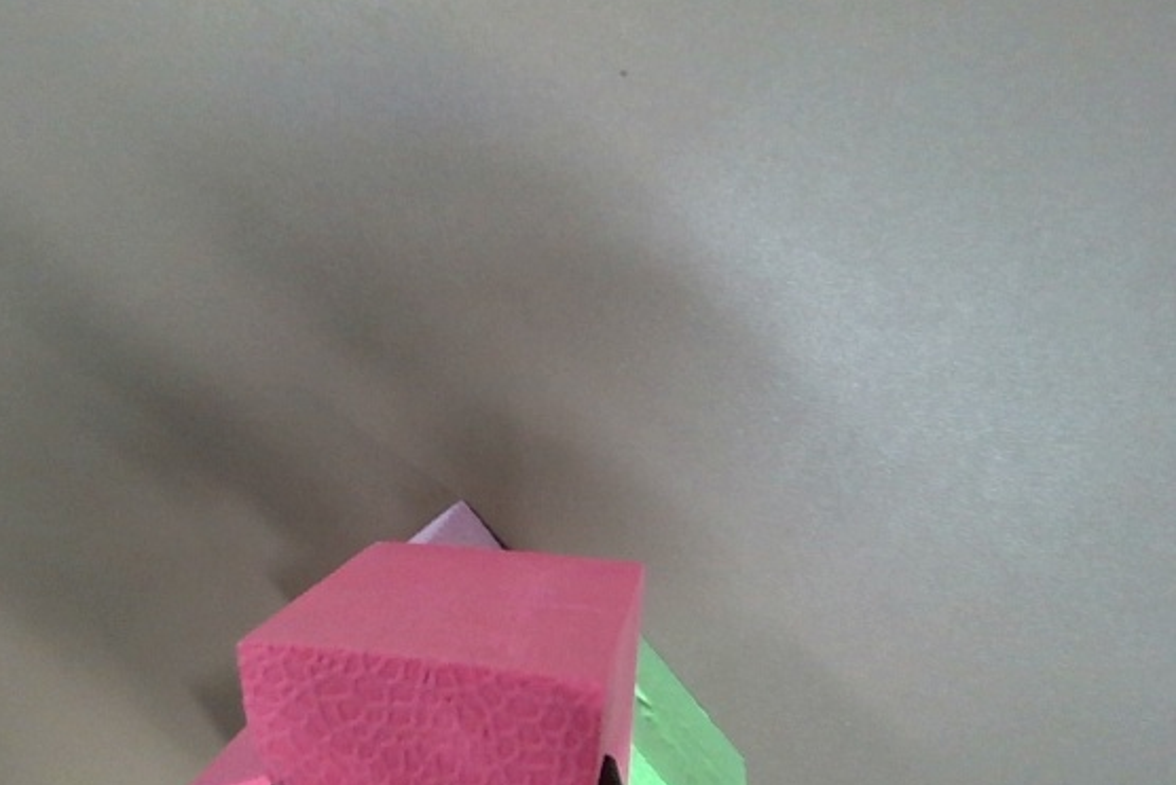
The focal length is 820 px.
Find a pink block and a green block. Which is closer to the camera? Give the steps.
Pink block: pixel (441, 695), depth ≈ 12.1 cm
Green block: pixel (690, 779), depth ≈ 22.8 cm
Comparison: 12.1 < 22.8
Answer: pink block
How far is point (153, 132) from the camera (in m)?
0.259
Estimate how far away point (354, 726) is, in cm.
12.6
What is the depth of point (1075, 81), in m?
0.206
